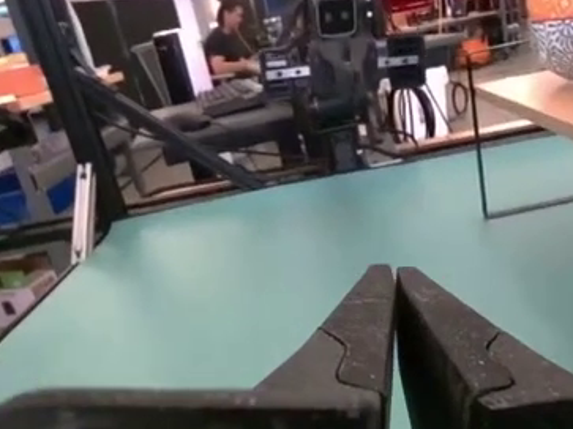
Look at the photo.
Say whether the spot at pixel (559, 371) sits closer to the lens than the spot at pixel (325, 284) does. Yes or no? yes
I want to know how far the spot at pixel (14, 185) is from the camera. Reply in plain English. Roughly 87.8 inches.
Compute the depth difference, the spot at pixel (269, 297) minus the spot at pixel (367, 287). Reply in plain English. About 15.3 inches further away.
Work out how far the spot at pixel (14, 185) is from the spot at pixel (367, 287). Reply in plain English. ~95.2 inches
